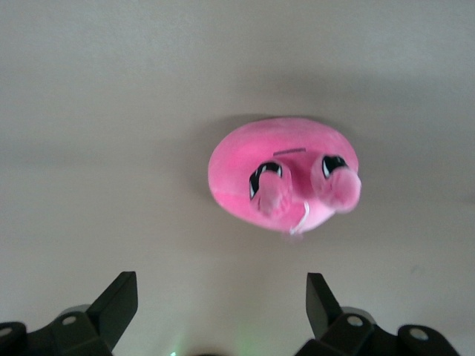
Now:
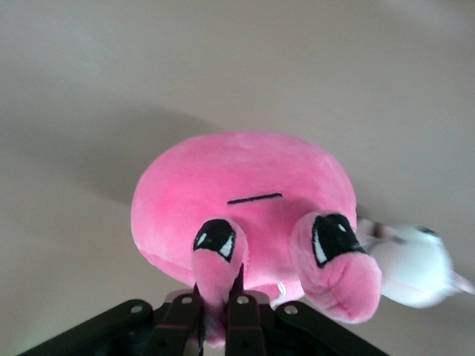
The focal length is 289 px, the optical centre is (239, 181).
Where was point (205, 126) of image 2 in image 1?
[399, 104]
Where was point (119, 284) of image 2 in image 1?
[328, 272]
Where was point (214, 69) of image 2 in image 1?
[405, 38]
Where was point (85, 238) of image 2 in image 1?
[293, 242]
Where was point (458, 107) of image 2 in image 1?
out of view
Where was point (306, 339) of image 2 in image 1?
on the gripper
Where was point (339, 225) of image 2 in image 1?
moved
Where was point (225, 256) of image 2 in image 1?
moved
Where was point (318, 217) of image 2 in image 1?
moved
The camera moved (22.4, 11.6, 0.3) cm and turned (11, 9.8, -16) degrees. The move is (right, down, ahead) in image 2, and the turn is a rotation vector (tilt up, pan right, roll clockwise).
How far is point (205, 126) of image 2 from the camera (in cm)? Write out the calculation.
Match in image 1: (399, 104)
Lens distortion: small
Without the rotation = (399, 104) rotated by (-11, -9.8, 16) degrees = (344, 200)
Disparity in x = 344 − 205 = 139 px
Pixels from centre = 344 − 239 = 105 px
Depth = (focal length × move right − pixels from centre × move ahead) ÷ disparity = (289 × 22.4 − 105 × 0.3) ÷ 139 = (6473.6 − 31.5) ÷ 139 = 6442.1 ÷ 139 = 46.3 cm
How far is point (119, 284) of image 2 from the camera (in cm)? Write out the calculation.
Match in image 1: (328, 272)
Lens distortion: small
Without the rotation = (328, 272) rotated by (-11, -9.8, 16) degrees = (244, 349)
Disparity in x = 244 − 119 = 125 px
Pixels from centre = 244 − 239 = 5 px
Depth = (focal length × move right − pixels from centre × move ahead) ÷ disparity = (289 × 22.4 − 5 × 0.3) ÷ 125 = (6473.6 − 1.5) ÷ 125 = 6472.1 ÷ 125 = 51.8 cm
